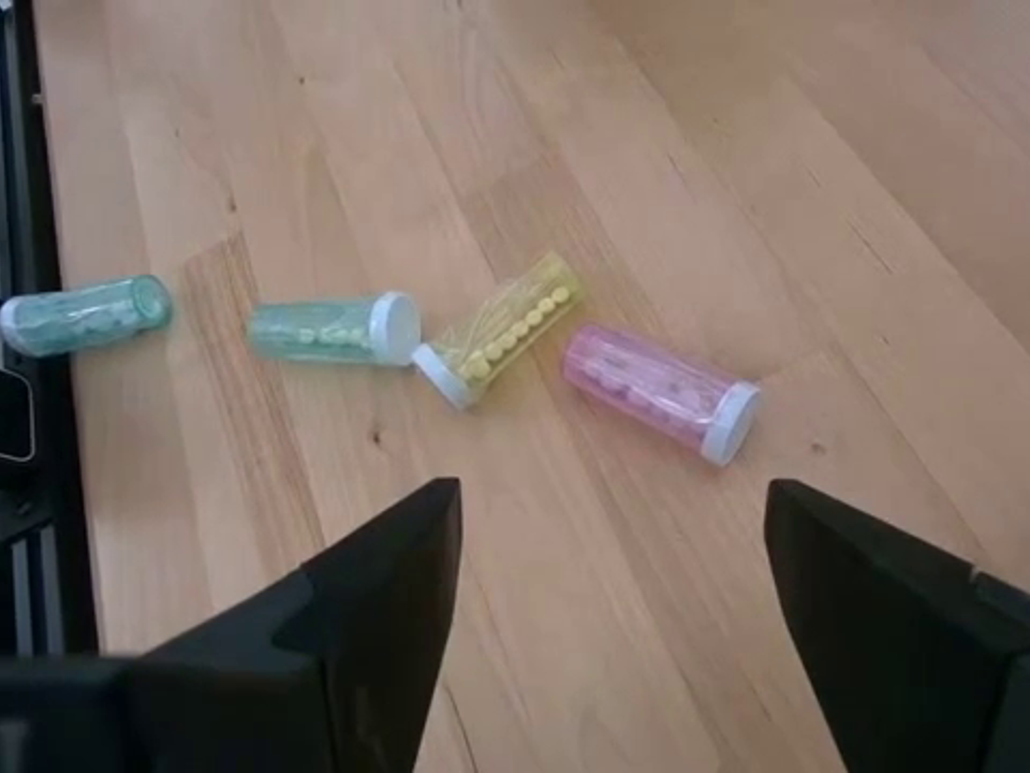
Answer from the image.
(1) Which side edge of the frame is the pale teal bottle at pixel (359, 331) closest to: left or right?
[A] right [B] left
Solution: [B] left
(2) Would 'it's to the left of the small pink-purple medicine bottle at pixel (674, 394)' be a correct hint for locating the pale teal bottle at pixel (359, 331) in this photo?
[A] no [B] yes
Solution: [B] yes
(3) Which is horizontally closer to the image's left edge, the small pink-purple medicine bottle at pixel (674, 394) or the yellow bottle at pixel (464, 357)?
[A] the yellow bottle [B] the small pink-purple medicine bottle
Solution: [A] the yellow bottle
